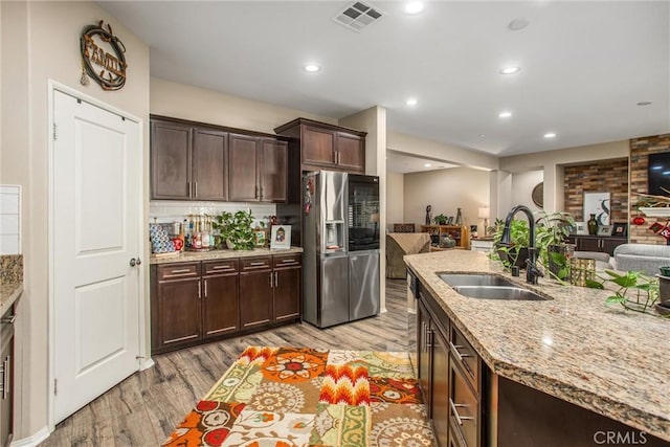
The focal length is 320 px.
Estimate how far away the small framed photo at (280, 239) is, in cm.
402.0
